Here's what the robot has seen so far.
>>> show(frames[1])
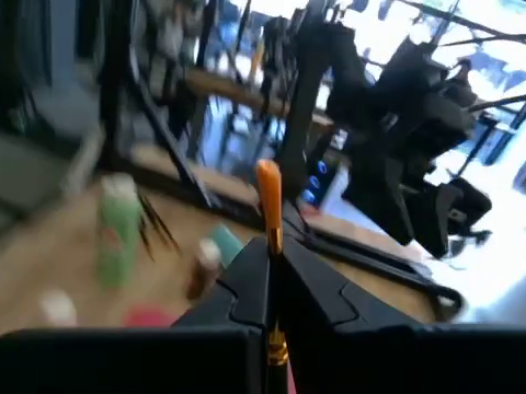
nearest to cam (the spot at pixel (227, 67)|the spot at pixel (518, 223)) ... spot at pixel (227, 67)
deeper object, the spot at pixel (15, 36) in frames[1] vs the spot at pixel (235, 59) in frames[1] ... spot at pixel (235, 59) in frames[1]
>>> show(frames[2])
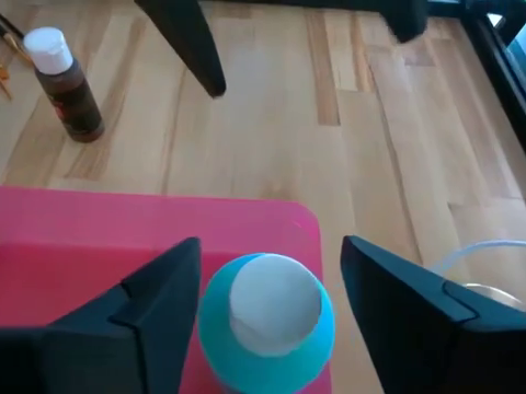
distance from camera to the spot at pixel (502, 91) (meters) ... 0.40
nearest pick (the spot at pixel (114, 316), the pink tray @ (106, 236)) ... spot at pixel (114, 316)
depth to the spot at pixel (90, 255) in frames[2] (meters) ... 0.27
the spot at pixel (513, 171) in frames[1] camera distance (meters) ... 4.14
